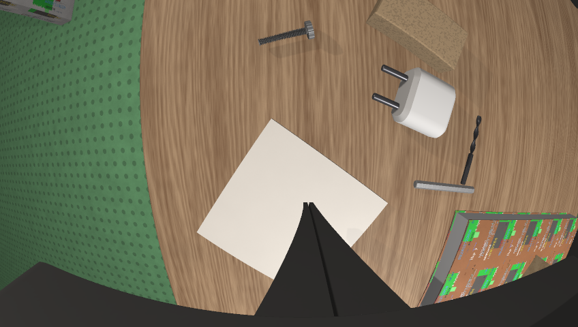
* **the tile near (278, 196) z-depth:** 16.1 centimeters
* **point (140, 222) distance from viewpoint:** 92.7 centimeters
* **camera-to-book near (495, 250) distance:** 15.5 centimeters
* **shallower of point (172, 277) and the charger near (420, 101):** the charger near (420, 101)
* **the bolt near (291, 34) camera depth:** 13.7 centimeters
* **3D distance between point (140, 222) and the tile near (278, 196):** 102.4 centimeters
